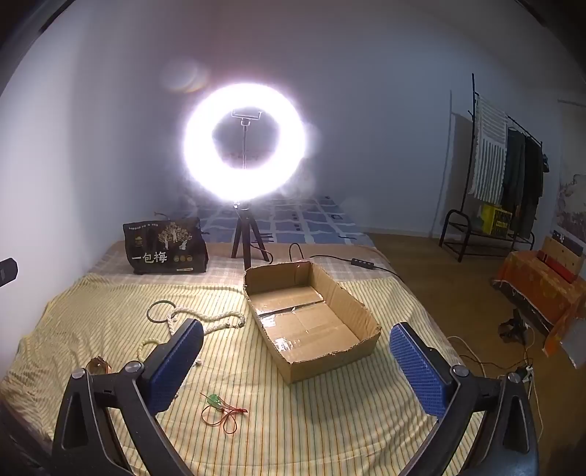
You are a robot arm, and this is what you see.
**Question:** how about the spot at (298,73), is it farther than 300 centimetres from the camera
Answer in JSON.
**Answer:** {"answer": false}

**Question:** The spot at (267,305) and the spot at (298,73): distance? Answer in centimetres. Answer in JSON.
**Answer:** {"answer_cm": 176}

**Question:** Where along the depth axis is the spot at (166,85), counting from the camera? Answer in centimetres. Answer in JSON.
**Answer:** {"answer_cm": 77}

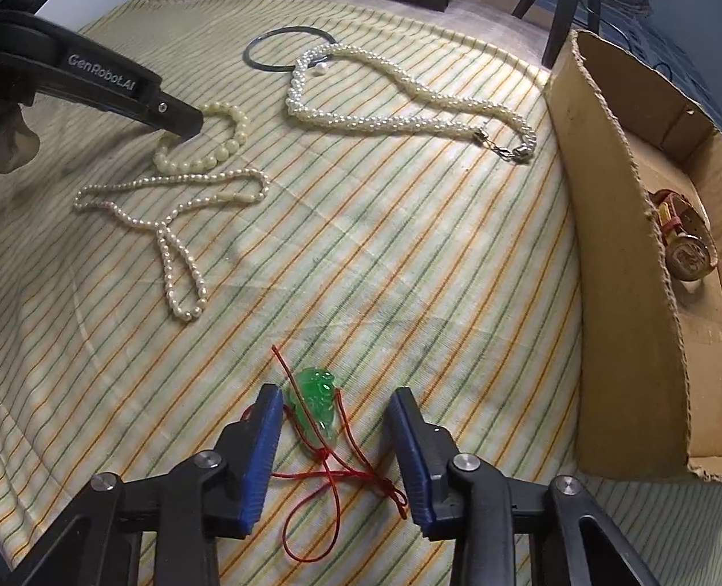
**Question:** how about the spot at (149,109), is it farther than 30 centimetres from the camera
Answer in JSON.
**Answer:** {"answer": false}

**Question:** The spot at (393,316) and the spot at (149,109): distance? Answer in centimetres. Answer in JSON.
**Answer:** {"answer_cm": 15}

**Question:** Where along the depth axis is the spot at (393,316), counting from the camera? Answer in centimetres. Answer in JSON.
**Answer:** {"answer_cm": 14}

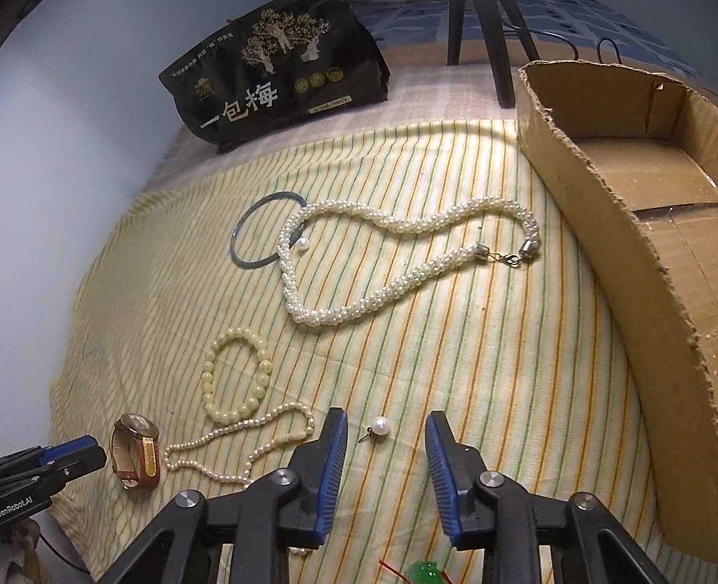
**Question:** how about the spot at (402,408), is it farther than 8.9 centimetres from the camera
Answer in JSON.
**Answer:** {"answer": true}

**Question:** The spot at (309,428) and the spot at (402,235): distance? Answer in centimetres. Answer in JSON.
**Answer:** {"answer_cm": 12}

**Question:** Where along the depth axis is the spot at (551,170), counting from the camera? Answer in centimetres. Answer in JSON.
**Answer:** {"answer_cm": 14}

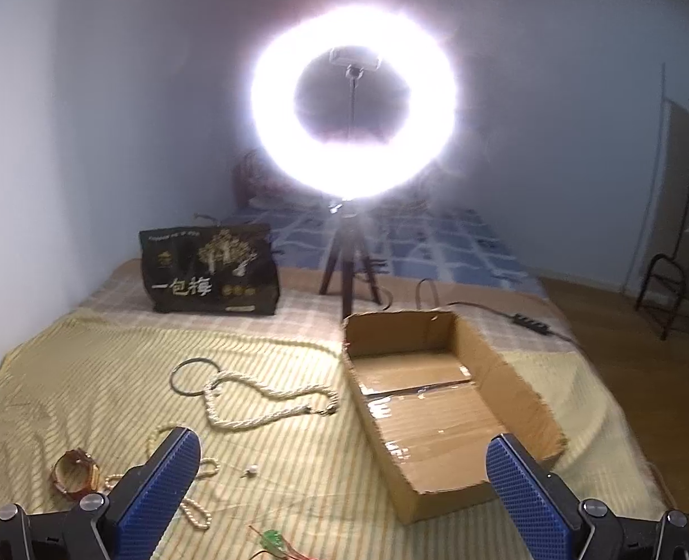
**Question:** how about the spot at (564,220), is it farther than 340 centimetres from the camera
Answer in JSON.
**Answer:** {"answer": false}

**Question:** The spot at (178,284) and the spot at (485,420): distance? Answer in centimetres. Answer in JSON.
**Answer:** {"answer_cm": 51}

**Question:** Where along the depth axis is the spot at (178,284), counting from the camera? Answer in centimetres. Answer in JSON.
**Answer:** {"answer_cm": 54}

